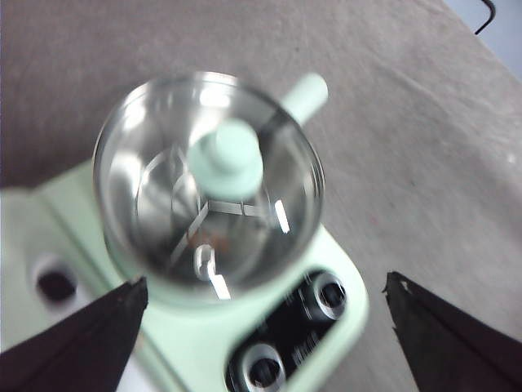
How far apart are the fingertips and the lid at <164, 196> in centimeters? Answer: 15.2 cm
